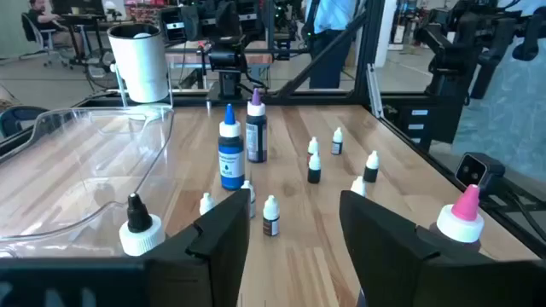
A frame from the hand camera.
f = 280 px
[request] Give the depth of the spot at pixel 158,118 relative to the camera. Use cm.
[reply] That's 65.3 cm.
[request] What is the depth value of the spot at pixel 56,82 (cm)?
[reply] Approximately 412.6 cm.
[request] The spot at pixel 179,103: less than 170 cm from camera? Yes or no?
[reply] Yes.
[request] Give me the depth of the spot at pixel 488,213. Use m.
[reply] It's roughly 0.347 m from the lens.
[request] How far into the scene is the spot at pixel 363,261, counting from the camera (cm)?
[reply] The depth is 8.6 cm.
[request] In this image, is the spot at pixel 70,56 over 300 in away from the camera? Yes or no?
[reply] No.
